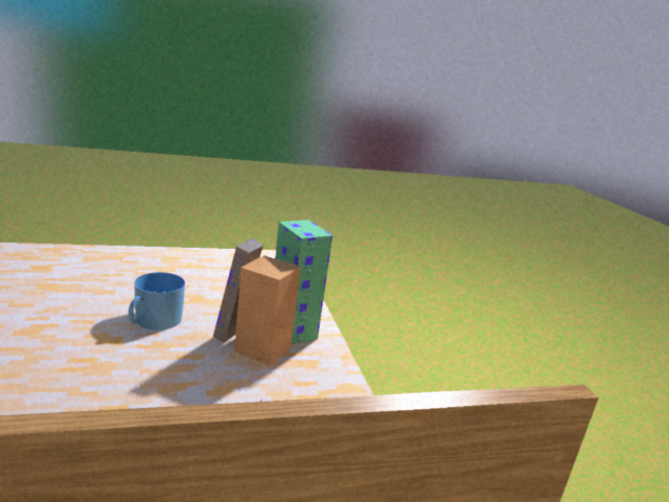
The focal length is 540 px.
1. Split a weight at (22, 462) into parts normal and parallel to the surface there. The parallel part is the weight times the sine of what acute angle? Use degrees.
About 90°
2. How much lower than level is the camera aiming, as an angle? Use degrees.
About 21°
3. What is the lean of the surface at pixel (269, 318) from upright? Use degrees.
About 0°
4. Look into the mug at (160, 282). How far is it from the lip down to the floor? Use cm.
About 8.2 cm
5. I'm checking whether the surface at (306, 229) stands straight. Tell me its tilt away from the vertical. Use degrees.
About 90°
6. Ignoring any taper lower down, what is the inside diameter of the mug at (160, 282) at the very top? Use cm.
About 9.6 cm
